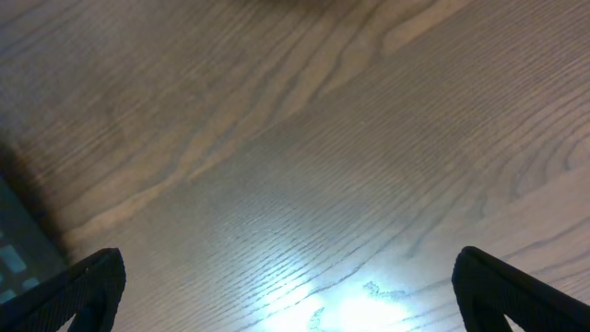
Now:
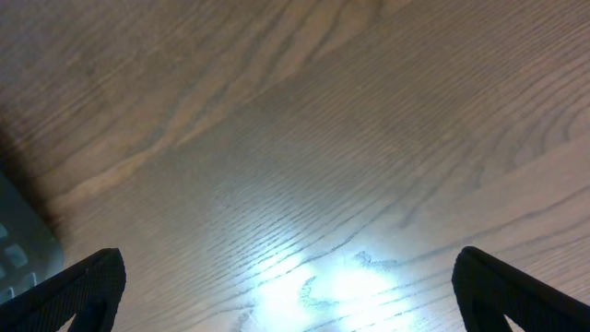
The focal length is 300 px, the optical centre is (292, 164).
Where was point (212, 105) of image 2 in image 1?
[222, 141]
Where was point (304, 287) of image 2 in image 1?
[313, 318]
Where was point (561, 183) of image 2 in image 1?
[566, 212]
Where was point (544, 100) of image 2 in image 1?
[542, 132]
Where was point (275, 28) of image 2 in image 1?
[281, 68]
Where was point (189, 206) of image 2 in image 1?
[199, 237]
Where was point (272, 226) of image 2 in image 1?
[280, 257]
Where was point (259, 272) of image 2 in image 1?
[268, 303]
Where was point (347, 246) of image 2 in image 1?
[354, 277]
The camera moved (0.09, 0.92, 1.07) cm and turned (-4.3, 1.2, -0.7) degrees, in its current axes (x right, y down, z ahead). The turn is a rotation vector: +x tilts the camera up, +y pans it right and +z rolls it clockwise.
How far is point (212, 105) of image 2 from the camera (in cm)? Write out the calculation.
Match in image 1: (222, 141)
Lens distortion: small
With the camera's turn undone = (222, 141) rotated by (4.3, -1.2, 0.7) degrees = (215, 117)
Shift in y = 117 - 105 = 12 px
Pixels from centre = 117 - 164 = -47 px
Depth = (focal length × move down - pixels from centre × move ahead) / shift = (300 × 0.92 - (-47) × 1.07) / 12 = (276 - (-50.29)) / 12 = 326.29 / 12 = 27.2 cm
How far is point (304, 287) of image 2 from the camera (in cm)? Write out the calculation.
Match in image 1: (313, 318)
Lens distortion: small
With the camera's turn undone = (313, 318) rotated by (4.3, -1.2, 0.7) degrees = (304, 291)
Shift in y = 291 - 287 = 4 px, too small to triangulate
Depth by eye ≈ 30.7 cm
